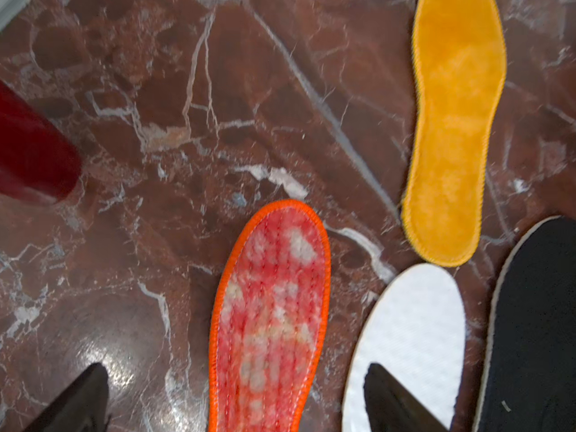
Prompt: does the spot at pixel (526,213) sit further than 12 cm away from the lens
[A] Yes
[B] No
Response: A

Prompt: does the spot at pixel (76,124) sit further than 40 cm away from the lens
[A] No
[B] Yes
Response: A

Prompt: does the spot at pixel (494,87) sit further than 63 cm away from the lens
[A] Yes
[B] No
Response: B

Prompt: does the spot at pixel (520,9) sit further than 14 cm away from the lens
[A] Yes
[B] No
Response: A

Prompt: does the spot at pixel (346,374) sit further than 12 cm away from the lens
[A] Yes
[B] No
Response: A

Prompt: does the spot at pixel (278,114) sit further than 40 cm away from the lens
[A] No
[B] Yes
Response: A

